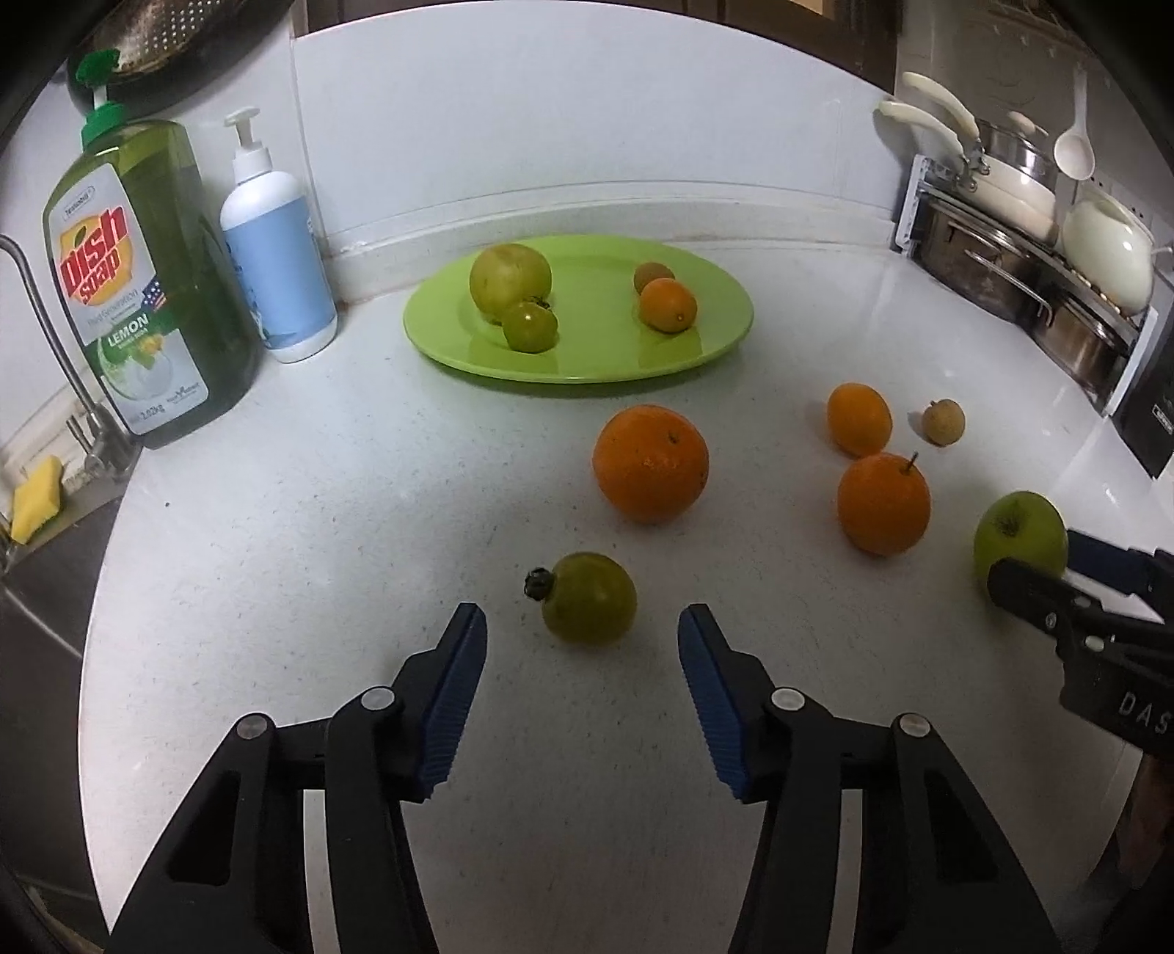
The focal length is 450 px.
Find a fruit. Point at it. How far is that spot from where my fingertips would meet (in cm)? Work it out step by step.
Where the fingertips would meet: at (580, 615), depth ≈ 13.1 cm
Fruit: at (650, 461), depth ≈ 14.4 cm
Ahead = object depth − fingertip depth = 14.4 − 13.1 = 1.3 cm
Right of the fingertips ≈ 2.2 cm
Down from the fingertips ≈ -4.7 cm
Total distance = √(ahead² + right² + down²) = √(1.3² + 2.2² + (-4.7)²) = 5.3 cm
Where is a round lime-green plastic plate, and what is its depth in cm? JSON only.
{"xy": [605, 343], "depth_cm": 24.2}
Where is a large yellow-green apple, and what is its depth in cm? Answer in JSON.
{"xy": [511, 273], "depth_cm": 22.5}
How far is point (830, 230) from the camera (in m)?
0.43
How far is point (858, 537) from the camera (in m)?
0.15
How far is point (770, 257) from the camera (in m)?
0.38
